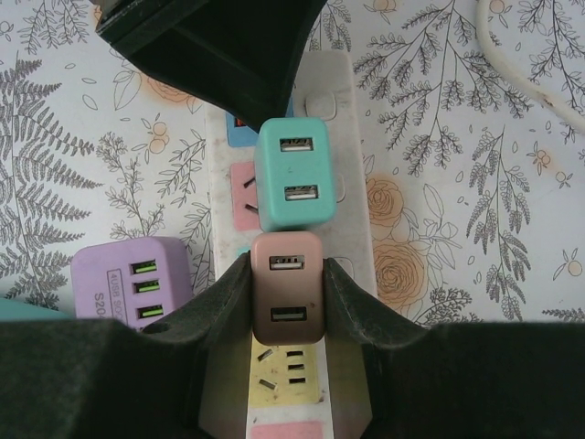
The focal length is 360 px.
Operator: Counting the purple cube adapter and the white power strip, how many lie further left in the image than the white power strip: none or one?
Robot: One.
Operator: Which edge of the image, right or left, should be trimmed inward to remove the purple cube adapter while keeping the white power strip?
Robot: Left.
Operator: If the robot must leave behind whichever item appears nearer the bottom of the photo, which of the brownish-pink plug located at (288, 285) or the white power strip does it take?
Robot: The white power strip.
